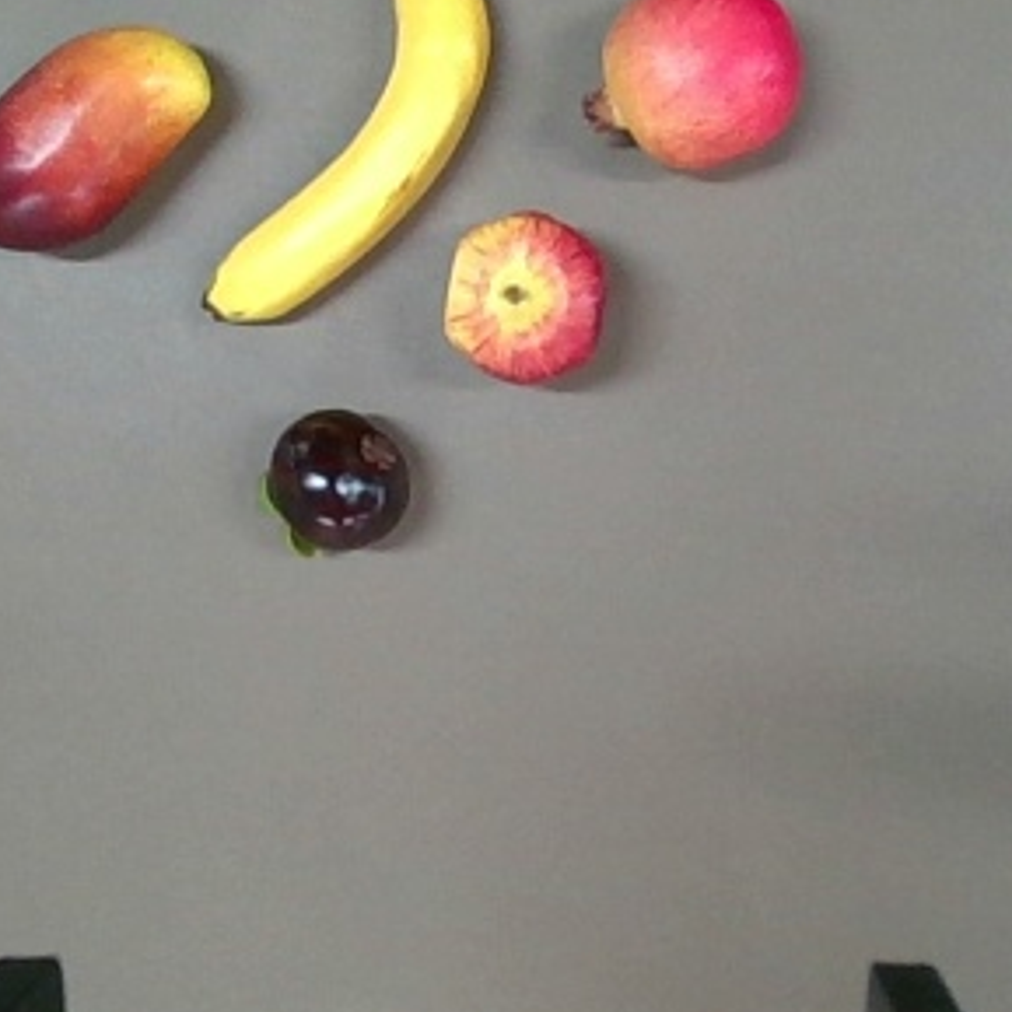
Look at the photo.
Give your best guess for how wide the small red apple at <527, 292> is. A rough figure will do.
62 mm
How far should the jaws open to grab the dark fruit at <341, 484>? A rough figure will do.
60 mm
